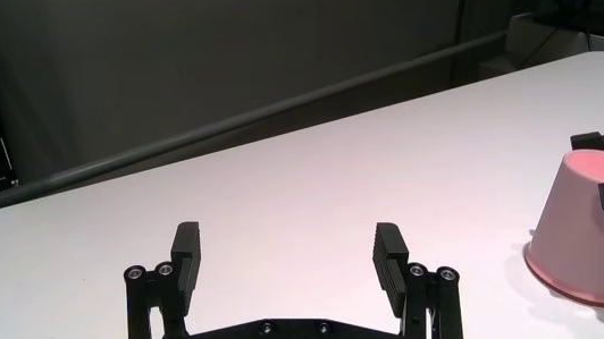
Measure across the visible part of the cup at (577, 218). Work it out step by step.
Actual size ≈ 10.0 cm
Edge pixels: (577, 150), (577, 299)
Apparent size = 299 - 150 = 149 px
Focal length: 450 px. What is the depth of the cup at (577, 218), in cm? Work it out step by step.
Depth = focal length × actual size / apparent size = 450 × 10.0 / 149 = 30.2 cm
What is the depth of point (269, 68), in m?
1.06
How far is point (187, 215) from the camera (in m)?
0.38
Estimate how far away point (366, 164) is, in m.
0.46
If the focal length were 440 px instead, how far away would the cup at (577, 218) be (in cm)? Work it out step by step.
Depth = focal length × actual size / apparent size = 440 × 10.0 / 149 = 29.5 cm
